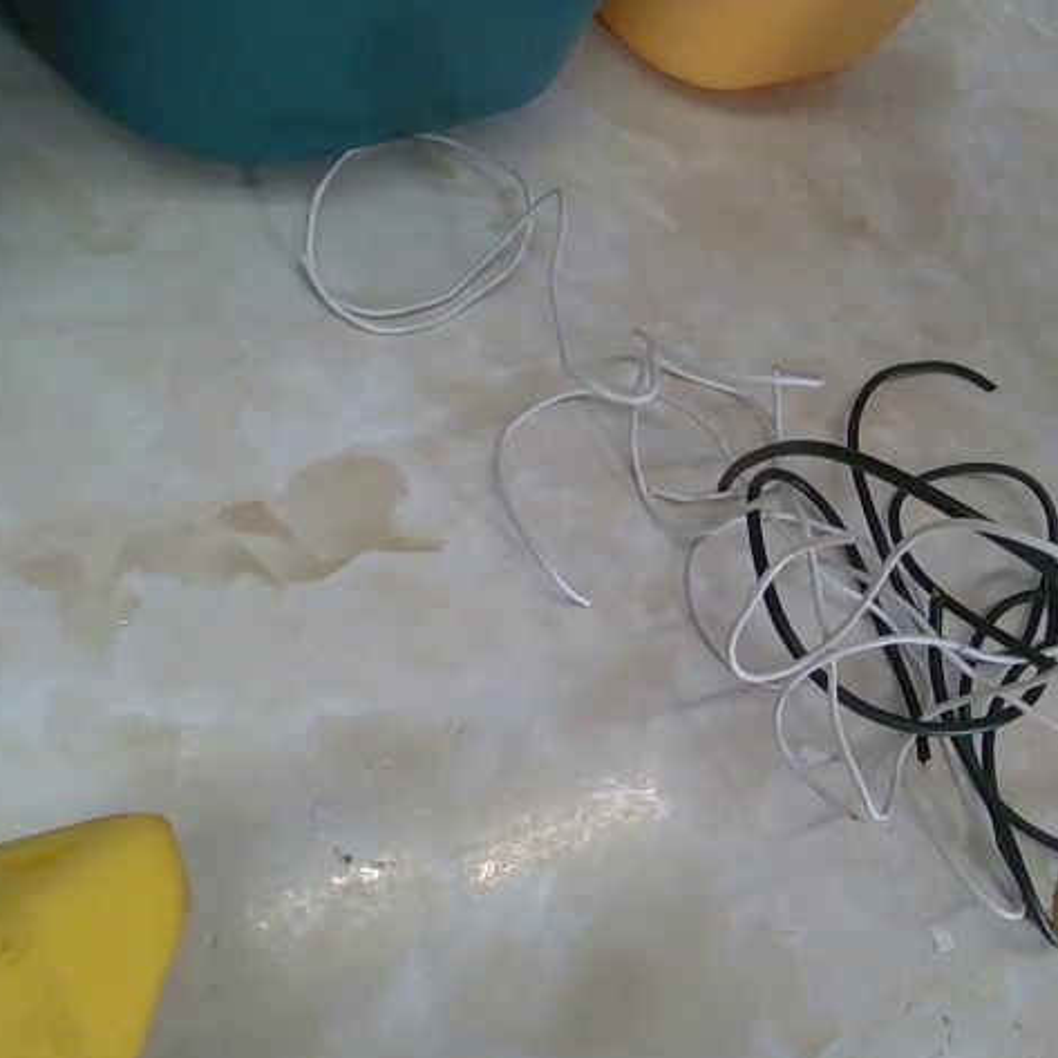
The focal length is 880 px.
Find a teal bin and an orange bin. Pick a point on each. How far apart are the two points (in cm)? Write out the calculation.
Teal bin: at (222, 79), depth ≈ 17.7 cm
Orange bin: at (710, 43), depth ≈ 27.4 cm
Difference in the image plane ≈ 12.6 cm
Depth difference = 27.4 − 17.7 = 9.7 cm
Distance = √(difference in the image plane² + depth difference²) = √(12.6² + 9.7²) = 15.9 cm
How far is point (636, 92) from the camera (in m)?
0.287
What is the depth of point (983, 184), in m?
0.360
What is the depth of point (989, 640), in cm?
25.8
